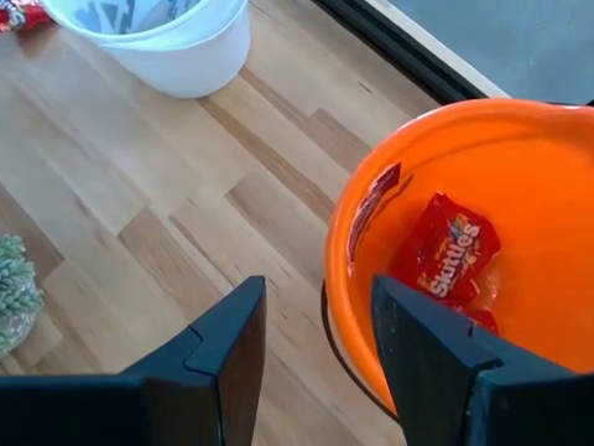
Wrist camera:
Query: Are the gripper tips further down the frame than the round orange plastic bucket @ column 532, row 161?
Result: yes
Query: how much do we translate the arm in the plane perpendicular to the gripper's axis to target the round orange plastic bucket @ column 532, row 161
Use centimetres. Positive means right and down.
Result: (+13, -1)
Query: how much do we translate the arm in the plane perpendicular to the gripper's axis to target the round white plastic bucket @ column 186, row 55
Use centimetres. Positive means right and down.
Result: (-8, -7)
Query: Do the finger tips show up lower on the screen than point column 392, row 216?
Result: yes
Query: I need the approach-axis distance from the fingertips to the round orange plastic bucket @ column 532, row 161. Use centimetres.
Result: 12
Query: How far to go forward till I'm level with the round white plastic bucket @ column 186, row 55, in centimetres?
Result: 20
